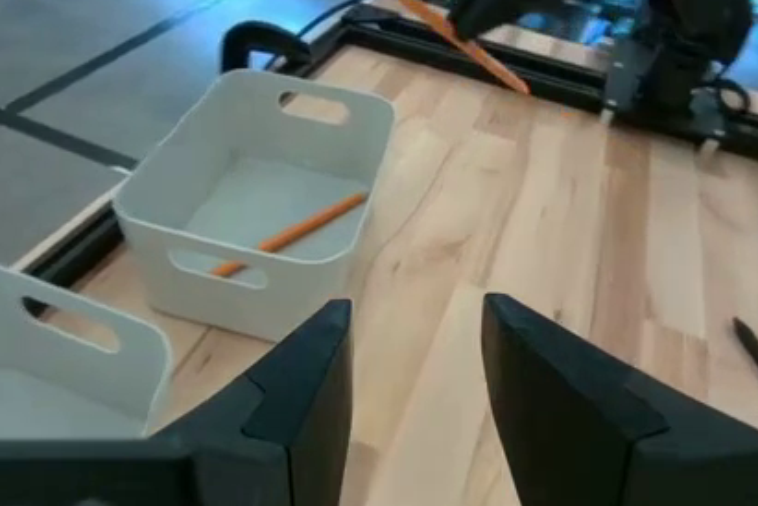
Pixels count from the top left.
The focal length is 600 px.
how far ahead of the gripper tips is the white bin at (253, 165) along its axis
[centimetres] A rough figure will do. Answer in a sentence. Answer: In the pointing direction, the distance still to close between the jaws and the white bin at (253, 165) is 39 centimetres.
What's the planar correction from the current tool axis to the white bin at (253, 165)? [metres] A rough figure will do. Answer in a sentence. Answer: To center the white bin at (253, 165) on the tool axis, the gripper moves 0.10 metres to the left and 0.07 metres down.
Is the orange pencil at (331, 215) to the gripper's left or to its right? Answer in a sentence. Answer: Relative to the end effector, the orange pencil at (331, 215) falls on the left.
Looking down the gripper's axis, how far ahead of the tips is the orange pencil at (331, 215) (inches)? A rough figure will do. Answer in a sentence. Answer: The forward offset of the orange pencil at (331, 215) from the gripper's fingertips along the approach axis is 13 inches.
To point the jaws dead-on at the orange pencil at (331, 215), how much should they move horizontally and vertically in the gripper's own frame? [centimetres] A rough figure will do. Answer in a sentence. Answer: To line the gripper up with the orange pencil at (331, 215) in its own frame, it should move 3 centimetres to the left and 10 centimetres down.
